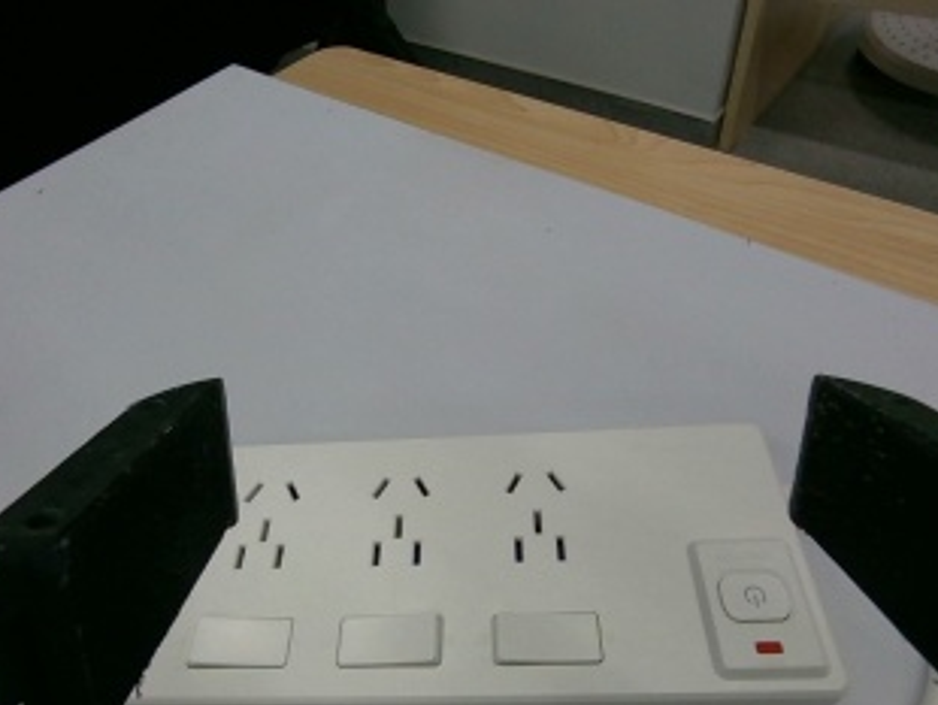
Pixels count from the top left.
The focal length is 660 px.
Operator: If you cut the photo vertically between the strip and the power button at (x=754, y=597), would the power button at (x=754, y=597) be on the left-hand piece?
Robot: no
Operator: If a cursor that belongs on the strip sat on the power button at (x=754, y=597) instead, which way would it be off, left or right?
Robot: right
